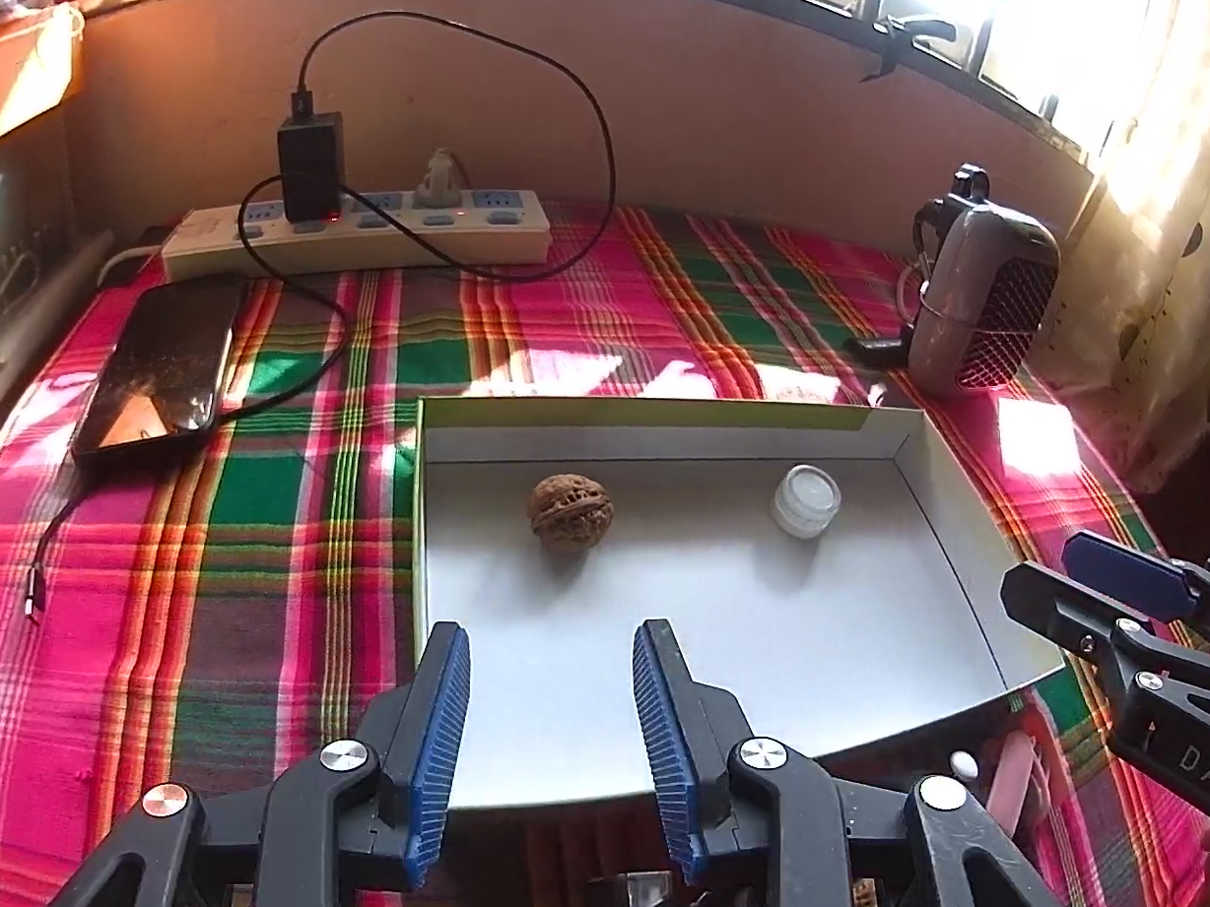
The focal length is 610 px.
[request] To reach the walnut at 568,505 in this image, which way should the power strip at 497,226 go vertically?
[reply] down
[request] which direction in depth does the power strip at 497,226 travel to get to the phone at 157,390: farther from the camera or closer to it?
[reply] closer
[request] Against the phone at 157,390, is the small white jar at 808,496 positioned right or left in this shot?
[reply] right
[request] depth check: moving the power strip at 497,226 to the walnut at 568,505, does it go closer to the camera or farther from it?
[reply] closer
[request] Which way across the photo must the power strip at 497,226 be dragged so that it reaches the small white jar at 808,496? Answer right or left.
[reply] right
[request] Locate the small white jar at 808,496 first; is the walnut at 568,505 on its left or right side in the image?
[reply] left
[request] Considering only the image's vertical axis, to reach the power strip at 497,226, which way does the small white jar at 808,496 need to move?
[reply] up
